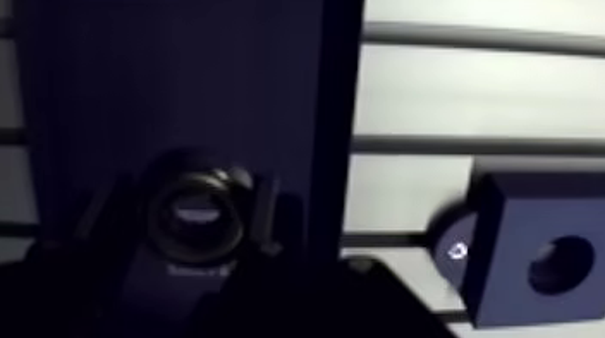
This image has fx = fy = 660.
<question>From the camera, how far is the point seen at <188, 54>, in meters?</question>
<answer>~0.252 m</answer>
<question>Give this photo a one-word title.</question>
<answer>Hardware</answer>
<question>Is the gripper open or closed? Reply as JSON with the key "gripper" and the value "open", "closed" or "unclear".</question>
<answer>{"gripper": "unclear"}</answer>
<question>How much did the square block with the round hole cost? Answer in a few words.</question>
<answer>Can't tell from the photo.</answer>
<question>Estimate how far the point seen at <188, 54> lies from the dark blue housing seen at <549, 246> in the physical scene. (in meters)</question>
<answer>~0.193 m</answer>
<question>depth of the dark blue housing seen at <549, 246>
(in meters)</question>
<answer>~0.306 m</answer>
